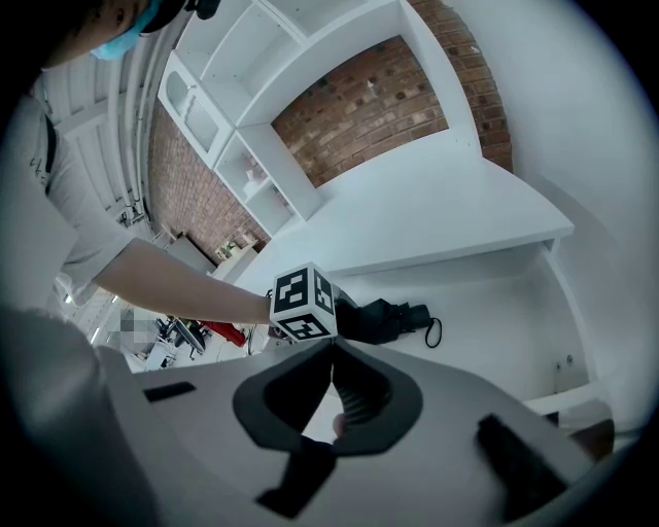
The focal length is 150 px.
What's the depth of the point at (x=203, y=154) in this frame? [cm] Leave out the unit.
57.0
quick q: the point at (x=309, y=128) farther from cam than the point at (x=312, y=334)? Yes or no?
yes
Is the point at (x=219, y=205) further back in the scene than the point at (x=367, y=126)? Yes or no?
yes
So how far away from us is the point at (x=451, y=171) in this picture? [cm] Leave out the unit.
33.1
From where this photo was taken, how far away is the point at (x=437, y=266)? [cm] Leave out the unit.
31.6
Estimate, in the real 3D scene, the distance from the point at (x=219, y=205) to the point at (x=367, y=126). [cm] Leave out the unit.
145.2
